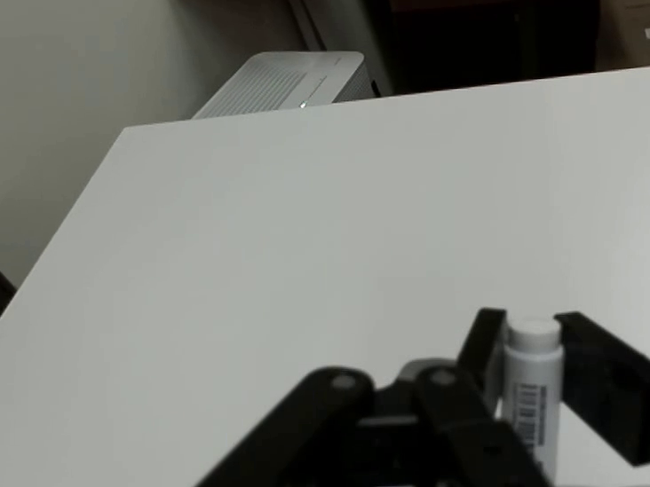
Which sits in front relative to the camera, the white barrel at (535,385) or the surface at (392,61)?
The white barrel at (535,385)
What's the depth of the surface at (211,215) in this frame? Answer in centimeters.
55.1 cm
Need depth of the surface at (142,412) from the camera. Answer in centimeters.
41.8 cm
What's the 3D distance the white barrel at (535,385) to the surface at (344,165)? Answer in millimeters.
418 mm
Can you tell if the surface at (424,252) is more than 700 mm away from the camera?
No
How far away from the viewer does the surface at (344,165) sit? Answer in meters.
0.550 m
